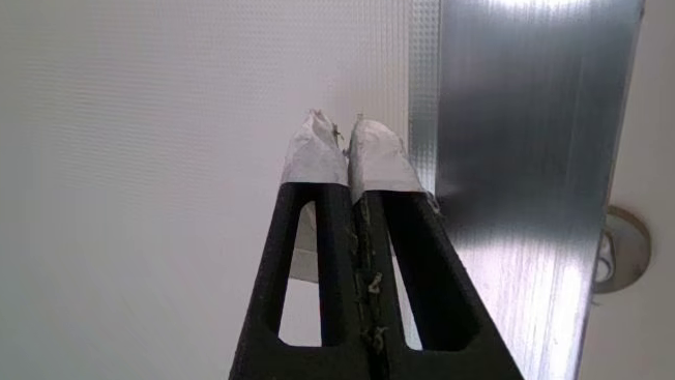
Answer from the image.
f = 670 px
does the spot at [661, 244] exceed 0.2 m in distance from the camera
Yep.
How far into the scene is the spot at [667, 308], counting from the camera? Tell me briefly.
Depth: 0.332 m.
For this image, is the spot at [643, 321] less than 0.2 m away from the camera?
Nope.
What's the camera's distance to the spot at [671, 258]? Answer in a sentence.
I'd say 0.317 m.
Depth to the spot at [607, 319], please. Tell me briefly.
Maybe 0.339 m.
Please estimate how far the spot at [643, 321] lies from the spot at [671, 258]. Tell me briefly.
Estimated: 0.039 m.
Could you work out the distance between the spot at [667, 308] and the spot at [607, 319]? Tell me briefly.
Roughly 0.028 m.
